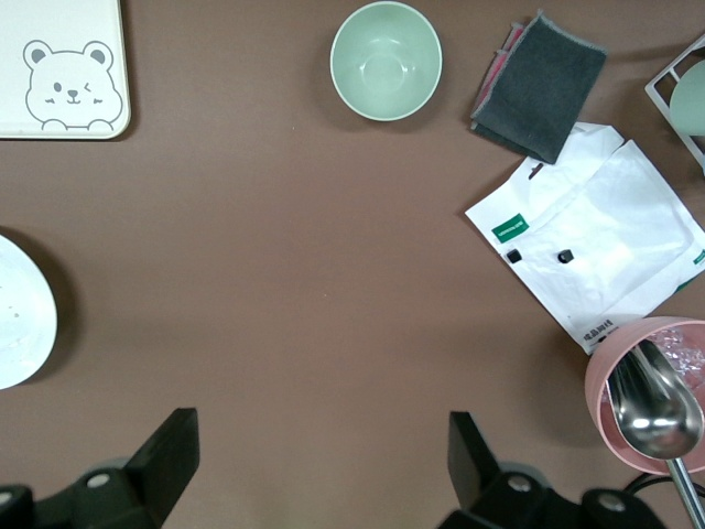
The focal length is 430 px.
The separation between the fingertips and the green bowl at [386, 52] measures 17.6 inches.
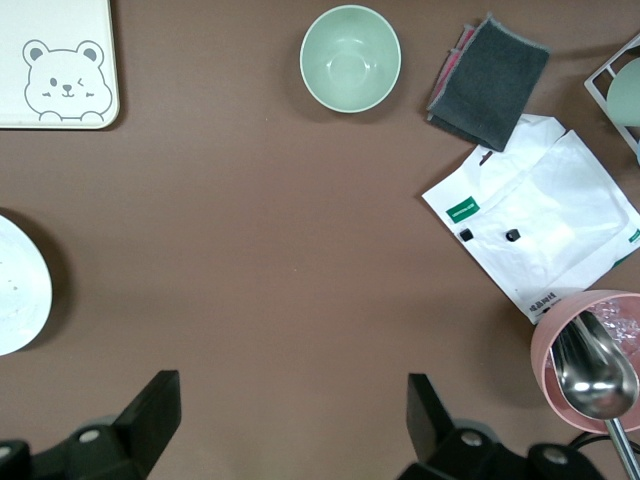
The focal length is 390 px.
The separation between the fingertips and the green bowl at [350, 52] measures 17.6 inches.
